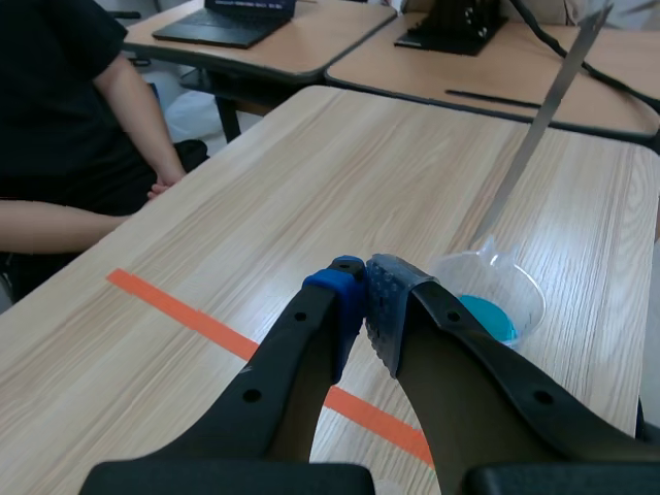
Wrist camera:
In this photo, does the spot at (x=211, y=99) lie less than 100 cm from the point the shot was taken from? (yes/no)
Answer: no
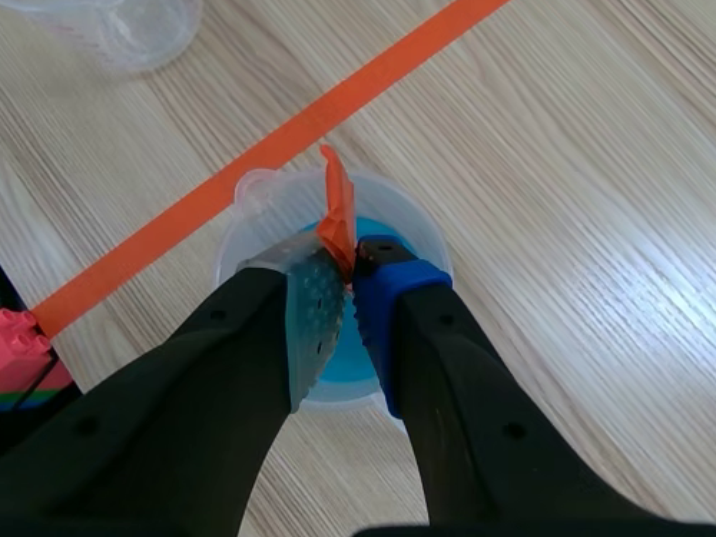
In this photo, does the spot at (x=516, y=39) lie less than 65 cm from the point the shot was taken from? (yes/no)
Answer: yes
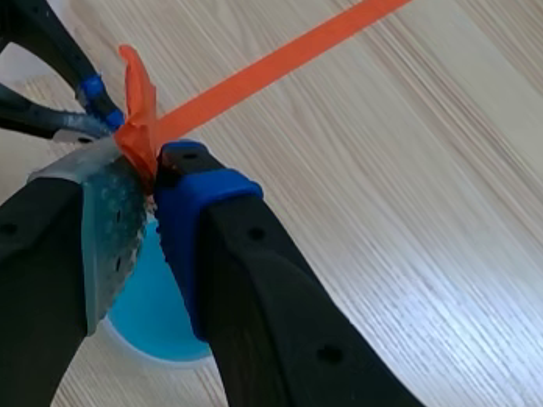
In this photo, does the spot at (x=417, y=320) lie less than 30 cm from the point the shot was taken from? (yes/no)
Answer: no
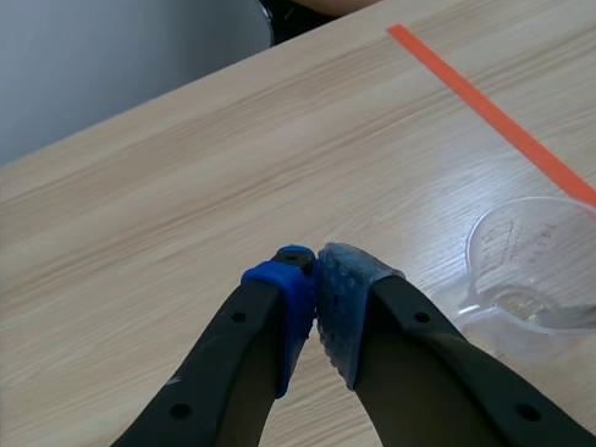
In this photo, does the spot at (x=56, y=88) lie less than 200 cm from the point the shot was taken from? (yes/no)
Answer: yes
